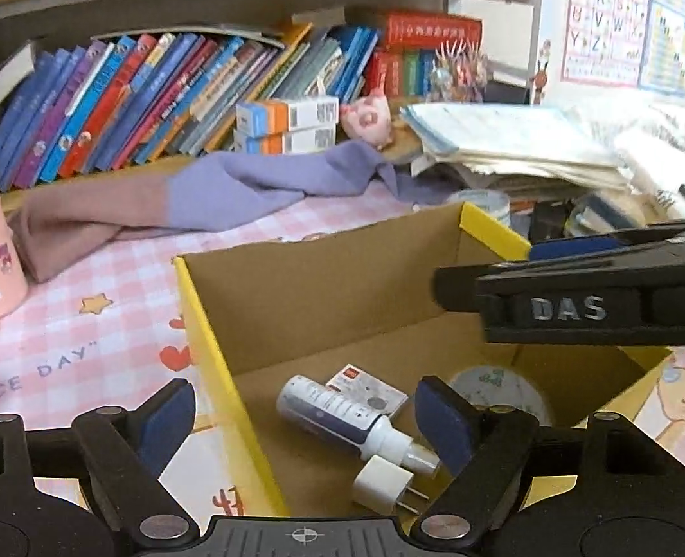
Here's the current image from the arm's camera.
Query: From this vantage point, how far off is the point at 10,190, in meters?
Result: 0.560 m.
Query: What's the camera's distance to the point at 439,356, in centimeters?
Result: 39.8 cm.
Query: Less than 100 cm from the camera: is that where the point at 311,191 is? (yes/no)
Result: Yes.
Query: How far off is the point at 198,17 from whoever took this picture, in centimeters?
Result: 65.9 cm.
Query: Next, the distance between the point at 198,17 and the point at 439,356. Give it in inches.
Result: 24.7 in.
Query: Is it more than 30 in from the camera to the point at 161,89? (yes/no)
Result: No.
